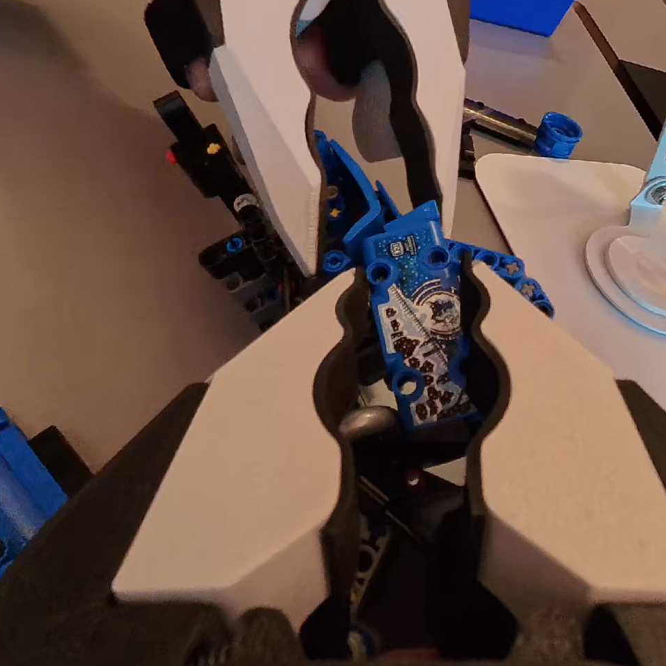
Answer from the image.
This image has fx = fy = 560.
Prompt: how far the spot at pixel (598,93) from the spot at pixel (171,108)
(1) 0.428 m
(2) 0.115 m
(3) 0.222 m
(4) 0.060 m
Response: 1

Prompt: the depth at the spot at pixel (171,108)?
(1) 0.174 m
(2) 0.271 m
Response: 1

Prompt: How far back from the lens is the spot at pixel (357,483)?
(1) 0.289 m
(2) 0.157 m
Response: 2

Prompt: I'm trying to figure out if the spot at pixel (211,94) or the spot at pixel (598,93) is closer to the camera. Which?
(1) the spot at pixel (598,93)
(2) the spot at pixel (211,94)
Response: 2

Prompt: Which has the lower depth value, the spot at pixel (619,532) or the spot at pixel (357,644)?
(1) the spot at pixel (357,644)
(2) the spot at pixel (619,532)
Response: 2

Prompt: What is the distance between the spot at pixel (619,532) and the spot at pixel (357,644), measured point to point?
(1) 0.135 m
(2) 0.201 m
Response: 1

